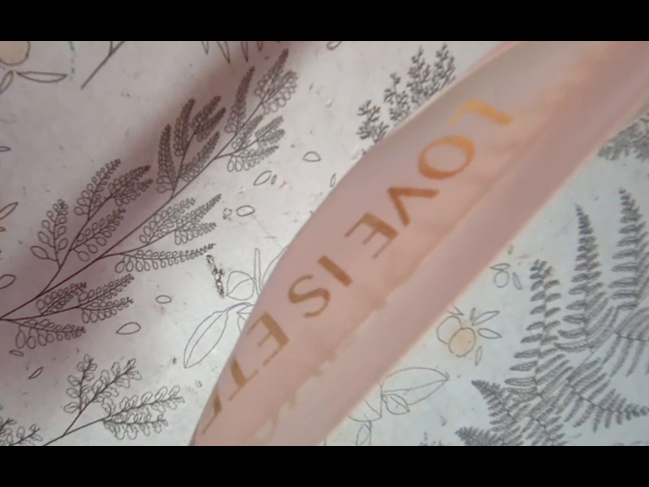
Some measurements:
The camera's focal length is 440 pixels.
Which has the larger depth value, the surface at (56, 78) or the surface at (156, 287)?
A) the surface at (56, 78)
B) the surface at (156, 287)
B)
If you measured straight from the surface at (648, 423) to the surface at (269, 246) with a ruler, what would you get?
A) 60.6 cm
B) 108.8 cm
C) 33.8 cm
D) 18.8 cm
D)
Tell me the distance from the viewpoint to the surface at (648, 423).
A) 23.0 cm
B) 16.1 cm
A)
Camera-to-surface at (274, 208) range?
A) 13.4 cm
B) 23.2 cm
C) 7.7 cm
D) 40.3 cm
A)
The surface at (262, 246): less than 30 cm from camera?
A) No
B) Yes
B)
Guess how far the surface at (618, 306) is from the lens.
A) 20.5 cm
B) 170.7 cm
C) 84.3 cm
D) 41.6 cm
A)
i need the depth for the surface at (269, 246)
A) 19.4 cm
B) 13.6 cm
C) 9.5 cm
B)
